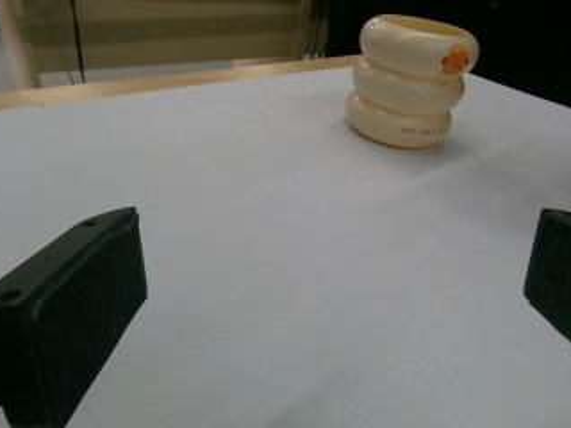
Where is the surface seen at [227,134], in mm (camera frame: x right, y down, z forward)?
(-50, -69, 337)

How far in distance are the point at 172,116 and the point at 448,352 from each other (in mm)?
293

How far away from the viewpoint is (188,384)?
156 mm

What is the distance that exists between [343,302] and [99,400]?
0.116 metres

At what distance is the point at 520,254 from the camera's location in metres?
0.247

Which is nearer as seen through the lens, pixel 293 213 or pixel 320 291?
pixel 320 291

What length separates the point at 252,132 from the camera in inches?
13.55

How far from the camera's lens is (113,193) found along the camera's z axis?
25.2 centimetres

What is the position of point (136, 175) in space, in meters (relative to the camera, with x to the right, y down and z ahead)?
(-0.104, -0.027, 0.271)

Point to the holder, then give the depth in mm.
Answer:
[409, 81], 316 mm

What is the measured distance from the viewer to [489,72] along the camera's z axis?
0.889 metres

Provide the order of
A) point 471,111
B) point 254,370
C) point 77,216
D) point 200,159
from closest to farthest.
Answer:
point 254,370 → point 77,216 → point 200,159 → point 471,111

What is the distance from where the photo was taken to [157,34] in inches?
58.33

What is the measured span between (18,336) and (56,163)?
25.5 centimetres

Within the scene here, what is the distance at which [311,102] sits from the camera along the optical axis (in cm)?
42.4

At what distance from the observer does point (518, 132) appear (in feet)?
1.389

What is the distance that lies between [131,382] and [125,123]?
241 mm

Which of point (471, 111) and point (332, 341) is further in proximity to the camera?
point (471, 111)
